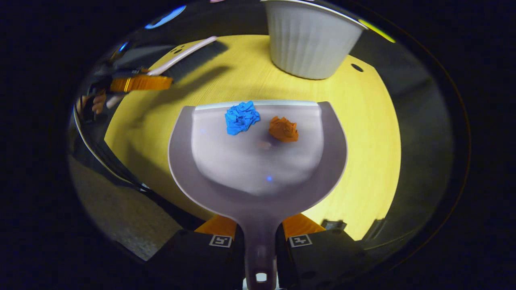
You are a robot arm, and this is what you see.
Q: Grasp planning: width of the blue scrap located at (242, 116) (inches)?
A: Roughly 1.8 inches.
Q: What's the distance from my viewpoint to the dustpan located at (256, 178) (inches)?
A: Roughly 6.3 inches.
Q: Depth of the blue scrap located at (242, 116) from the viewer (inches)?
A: Roughly 6.7 inches.
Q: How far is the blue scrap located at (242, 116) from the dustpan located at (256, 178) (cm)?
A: Roughly 9.6 centimetres.
